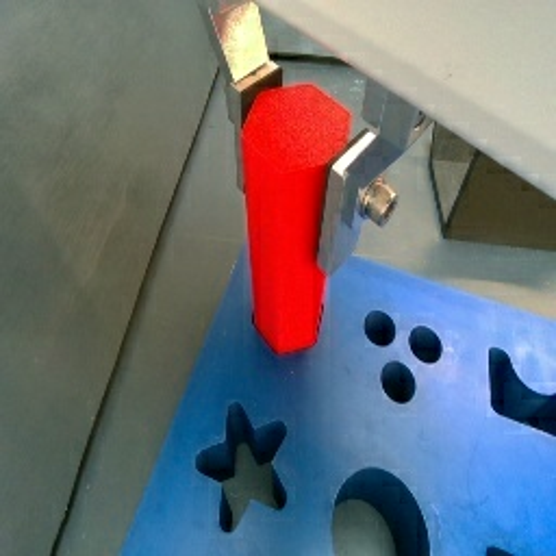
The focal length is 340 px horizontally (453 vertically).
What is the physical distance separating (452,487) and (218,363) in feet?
0.405

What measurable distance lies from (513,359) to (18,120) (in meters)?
0.328

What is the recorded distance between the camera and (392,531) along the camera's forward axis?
18.1 centimetres

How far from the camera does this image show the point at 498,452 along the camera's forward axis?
16.4 cm

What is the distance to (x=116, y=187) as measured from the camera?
10.79 inches

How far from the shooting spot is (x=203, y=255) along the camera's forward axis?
29.5 cm

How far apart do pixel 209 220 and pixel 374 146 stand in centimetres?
22.6

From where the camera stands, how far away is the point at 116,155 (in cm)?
28.1

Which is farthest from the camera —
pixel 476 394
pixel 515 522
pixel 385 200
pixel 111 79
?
pixel 111 79

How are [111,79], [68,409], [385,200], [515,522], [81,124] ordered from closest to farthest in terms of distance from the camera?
[385,200], [515,522], [68,409], [81,124], [111,79]

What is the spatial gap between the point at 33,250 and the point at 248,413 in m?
0.161

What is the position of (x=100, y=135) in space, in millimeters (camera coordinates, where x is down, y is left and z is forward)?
(-88, 138, 274)

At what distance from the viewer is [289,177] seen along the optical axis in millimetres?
115

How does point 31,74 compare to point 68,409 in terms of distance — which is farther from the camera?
point 31,74

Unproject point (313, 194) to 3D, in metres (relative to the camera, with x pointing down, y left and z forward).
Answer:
(-0.023, -0.015, 0.121)

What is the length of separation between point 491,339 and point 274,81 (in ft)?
0.513

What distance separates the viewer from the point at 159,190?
30.9 centimetres

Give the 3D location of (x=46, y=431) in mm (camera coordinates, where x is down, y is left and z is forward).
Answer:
(67, 132, 198)

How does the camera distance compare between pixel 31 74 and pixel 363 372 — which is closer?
pixel 363 372

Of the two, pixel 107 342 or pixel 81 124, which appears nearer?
pixel 107 342

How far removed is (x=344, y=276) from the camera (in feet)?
0.694

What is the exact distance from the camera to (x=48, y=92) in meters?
0.249

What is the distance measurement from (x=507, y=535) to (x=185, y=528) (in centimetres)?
14.2
